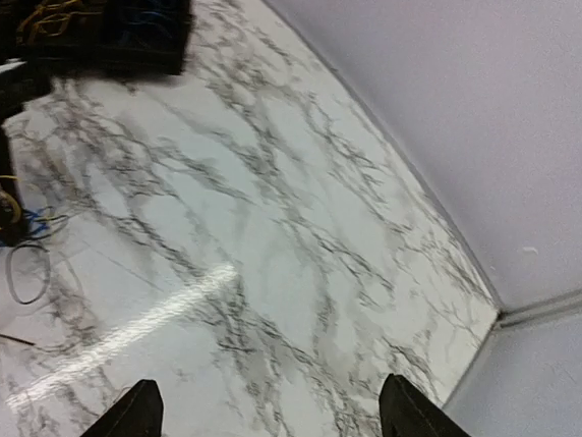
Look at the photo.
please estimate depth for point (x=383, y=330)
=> approx. 15.7 inches
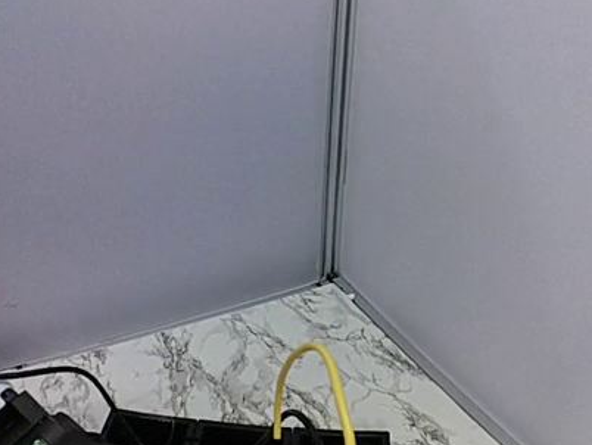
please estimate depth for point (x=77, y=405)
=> approx. 27.9 inches
